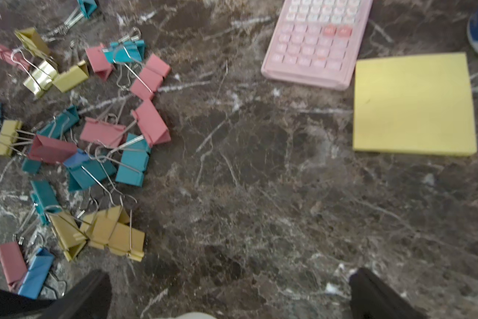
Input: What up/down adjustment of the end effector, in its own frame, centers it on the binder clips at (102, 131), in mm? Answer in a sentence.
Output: The gripper's vertical error to the binder clips at (102, 131), expressed in its own frame, is 31mm down.
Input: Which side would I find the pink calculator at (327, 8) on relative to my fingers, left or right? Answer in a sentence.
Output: The pink calculator at (327, 8) is positioned to the gripper's right.
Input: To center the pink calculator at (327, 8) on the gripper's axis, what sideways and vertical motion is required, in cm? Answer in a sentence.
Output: To center the pink calculator at (327, 8) on the tool axis, the gripper moves 9.3cm right and 8.9cm up.
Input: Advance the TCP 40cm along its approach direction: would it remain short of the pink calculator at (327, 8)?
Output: no
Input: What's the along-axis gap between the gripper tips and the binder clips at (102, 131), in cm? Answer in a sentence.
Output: The approach depth from the fingertips to the binder clips at (102, 131) is about 20.1cm.
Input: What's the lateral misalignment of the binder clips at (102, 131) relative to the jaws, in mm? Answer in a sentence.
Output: Taken left-right from the claw, the binder clips at (102, 131) is located 147mm left.
